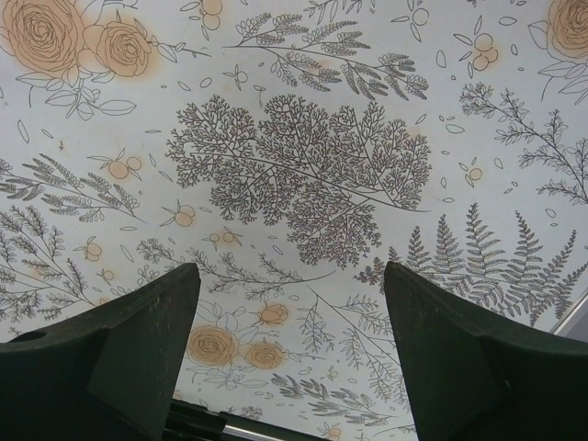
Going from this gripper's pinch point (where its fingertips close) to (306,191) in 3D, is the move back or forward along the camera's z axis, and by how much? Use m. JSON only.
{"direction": "forward", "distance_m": 0.072}

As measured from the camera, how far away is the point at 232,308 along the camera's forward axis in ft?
0.839

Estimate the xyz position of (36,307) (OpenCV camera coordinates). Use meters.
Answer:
(-0.185, 0.059, 0.255)

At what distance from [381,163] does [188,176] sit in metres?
0.116

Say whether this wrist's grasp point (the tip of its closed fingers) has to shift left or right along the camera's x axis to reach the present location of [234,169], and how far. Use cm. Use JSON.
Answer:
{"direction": "left", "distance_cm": 3.4}

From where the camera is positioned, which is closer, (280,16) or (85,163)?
(280,16)

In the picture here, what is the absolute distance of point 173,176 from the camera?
217 millimetres

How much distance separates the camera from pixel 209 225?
0.754ft

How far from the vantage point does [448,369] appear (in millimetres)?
87

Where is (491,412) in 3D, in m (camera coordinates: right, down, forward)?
(0.038, 0.036, 0.069)

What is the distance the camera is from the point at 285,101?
20.0cm

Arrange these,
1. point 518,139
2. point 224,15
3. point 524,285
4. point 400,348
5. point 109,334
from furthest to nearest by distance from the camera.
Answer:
point 524,285 > point 518,139 > point 224,15 > point 400,348 > point 109,334

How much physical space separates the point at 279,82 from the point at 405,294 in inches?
5.24

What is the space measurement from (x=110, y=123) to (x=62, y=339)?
167 mm

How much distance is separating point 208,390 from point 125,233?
0.477 feet

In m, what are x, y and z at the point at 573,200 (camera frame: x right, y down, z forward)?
(0.175, -0.015, 0.224)

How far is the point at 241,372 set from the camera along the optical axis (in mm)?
281

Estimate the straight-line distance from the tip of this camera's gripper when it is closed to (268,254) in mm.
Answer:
90

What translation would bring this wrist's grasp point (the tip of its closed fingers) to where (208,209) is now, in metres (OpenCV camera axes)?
(-0.053, -0.028, 0.077)

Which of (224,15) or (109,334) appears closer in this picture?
(109,334)

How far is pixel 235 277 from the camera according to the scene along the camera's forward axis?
9.67 inches

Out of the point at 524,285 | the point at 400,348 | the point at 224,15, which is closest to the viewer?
the point at 400,348

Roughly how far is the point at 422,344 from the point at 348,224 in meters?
0.129

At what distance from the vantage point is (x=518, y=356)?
2.36 inches

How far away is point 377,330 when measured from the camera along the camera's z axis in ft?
0.867

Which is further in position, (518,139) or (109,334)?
(518,139)

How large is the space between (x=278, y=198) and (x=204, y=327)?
0.375ft
